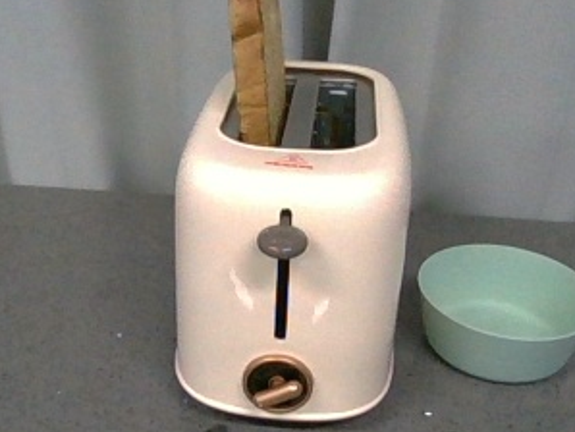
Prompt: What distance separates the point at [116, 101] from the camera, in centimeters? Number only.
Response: 71

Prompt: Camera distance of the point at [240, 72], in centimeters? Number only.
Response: 43

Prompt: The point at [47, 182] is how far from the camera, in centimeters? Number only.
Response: 74

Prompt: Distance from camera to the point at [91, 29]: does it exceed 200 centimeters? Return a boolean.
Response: false

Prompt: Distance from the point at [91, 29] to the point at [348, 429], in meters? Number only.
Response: 0.41

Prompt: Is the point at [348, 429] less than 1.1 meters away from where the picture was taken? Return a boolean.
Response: true

